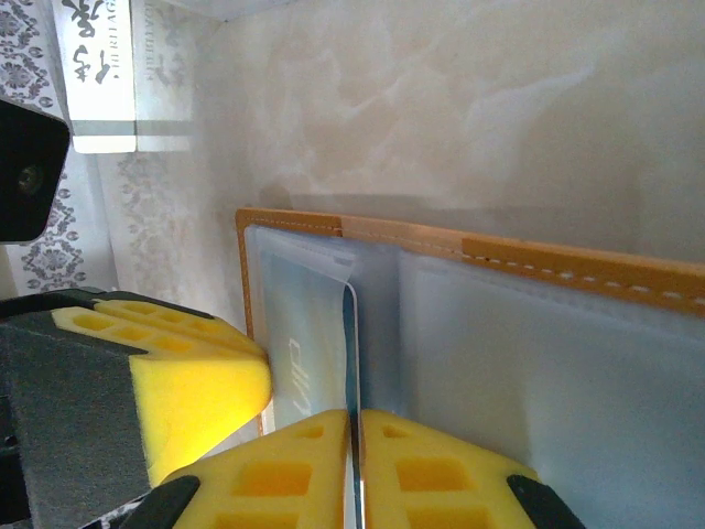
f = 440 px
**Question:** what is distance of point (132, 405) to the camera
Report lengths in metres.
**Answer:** 0.108 metres

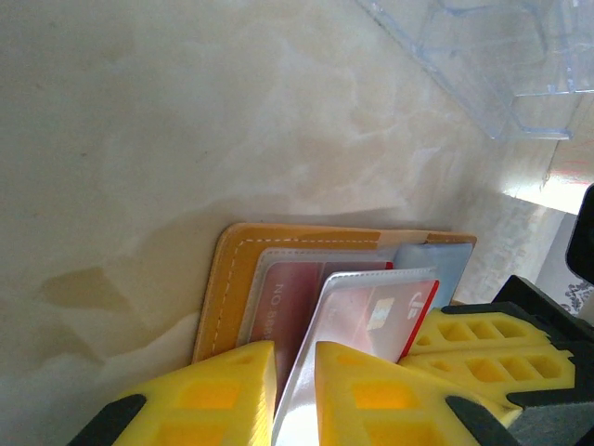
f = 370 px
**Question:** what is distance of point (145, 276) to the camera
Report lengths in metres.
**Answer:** 0.067 metres

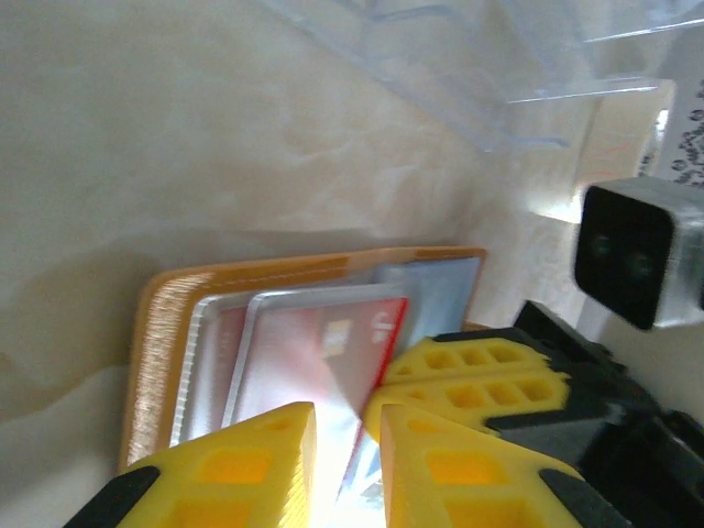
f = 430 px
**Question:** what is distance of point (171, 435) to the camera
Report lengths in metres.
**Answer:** 0.089 metres

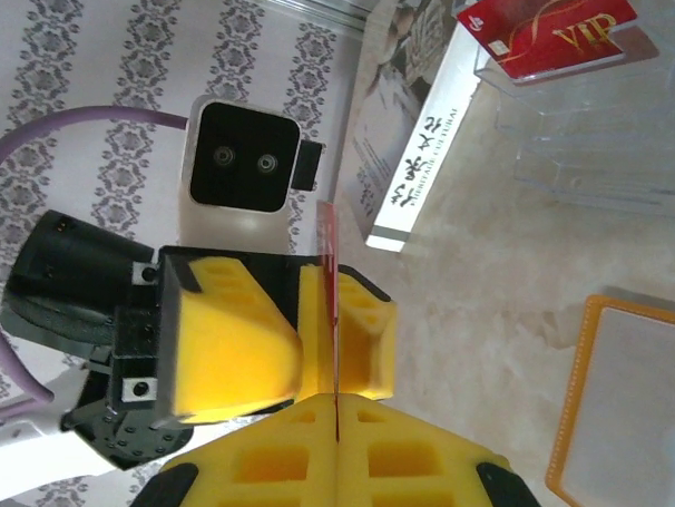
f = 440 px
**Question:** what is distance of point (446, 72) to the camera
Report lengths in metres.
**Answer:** 0.360 metres

